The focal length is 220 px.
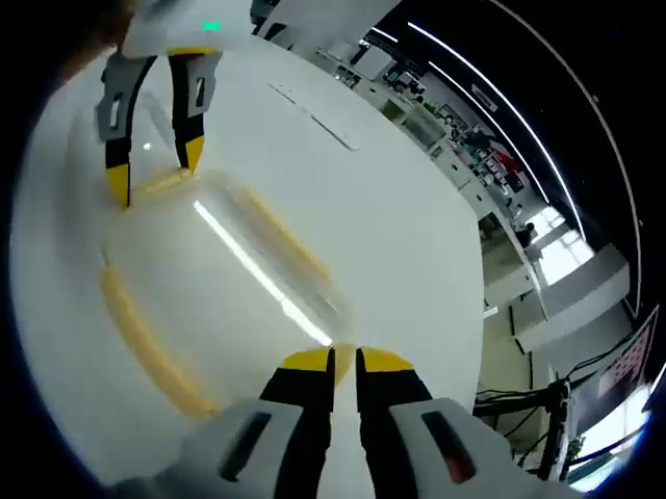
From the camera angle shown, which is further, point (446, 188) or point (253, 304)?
point (446, 188)

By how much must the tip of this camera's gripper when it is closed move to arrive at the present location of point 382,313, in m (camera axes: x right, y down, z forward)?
(0.028, 0.008, 0.098)

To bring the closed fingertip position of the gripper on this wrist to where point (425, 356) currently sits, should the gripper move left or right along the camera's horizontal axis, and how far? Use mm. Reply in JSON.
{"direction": "right", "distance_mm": 84}

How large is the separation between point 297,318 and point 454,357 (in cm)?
23.5

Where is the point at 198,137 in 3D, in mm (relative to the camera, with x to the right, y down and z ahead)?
(-129, -102, 140)

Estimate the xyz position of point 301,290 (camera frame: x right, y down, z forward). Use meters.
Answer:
(-0.038, 0.031, 0.184)

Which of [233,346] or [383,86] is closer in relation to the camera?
[233,346]

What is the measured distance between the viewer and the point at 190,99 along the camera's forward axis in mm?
108

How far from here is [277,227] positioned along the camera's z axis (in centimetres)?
20.3

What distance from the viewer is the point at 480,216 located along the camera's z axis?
80.30 inches

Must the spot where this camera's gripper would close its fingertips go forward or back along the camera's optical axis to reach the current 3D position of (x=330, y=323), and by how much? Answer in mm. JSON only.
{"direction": "forward", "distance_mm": 56}

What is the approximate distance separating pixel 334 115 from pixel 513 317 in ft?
14.411

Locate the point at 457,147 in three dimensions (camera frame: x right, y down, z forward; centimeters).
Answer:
(160.5, -153.6, 258.5)

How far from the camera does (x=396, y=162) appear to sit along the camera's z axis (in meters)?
0.523

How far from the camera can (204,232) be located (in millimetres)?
154

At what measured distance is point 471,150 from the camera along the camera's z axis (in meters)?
4.002

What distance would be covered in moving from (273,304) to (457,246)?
0.449 m

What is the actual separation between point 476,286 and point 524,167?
5.204 m

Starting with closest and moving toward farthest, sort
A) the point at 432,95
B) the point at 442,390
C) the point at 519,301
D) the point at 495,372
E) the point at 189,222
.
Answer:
1. the point at 189,222
2. the point at 442,390
3. the point at 495,372
4. the point at 519,301
5. the point at 432,95

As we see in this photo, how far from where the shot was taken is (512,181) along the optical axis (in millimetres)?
3674

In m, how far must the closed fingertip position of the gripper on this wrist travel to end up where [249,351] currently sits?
0.080

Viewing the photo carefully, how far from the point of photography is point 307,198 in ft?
0.820

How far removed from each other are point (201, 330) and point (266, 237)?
0.101 meters

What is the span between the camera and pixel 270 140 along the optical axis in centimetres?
26.7

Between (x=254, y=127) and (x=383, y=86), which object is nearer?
(x=254, y=127)

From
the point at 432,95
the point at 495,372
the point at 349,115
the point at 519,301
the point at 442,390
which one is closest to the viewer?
the point at 442,390

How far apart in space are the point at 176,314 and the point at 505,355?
3602 millimetres
